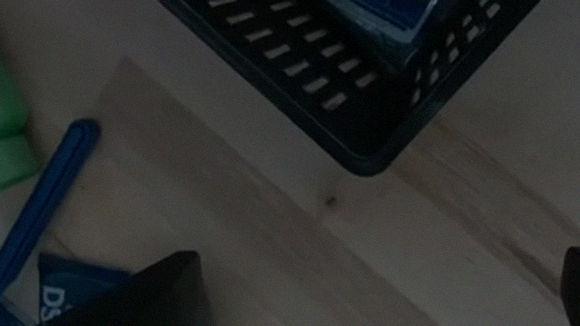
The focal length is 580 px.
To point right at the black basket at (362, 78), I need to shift 0.2 in to the left and 1.0 in up.
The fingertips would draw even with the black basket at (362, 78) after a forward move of 3.0 in.
